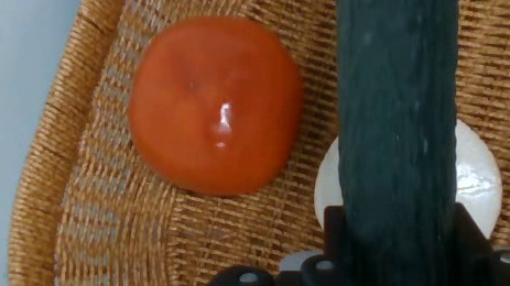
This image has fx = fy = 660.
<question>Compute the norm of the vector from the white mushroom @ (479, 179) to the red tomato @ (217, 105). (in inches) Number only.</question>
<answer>4.6</answer>
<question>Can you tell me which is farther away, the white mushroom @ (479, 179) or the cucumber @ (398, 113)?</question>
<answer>white mushroom</answer>
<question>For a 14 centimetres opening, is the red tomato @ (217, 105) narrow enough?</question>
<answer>Yes</answer>
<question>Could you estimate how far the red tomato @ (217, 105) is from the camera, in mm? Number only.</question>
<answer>297</answer>
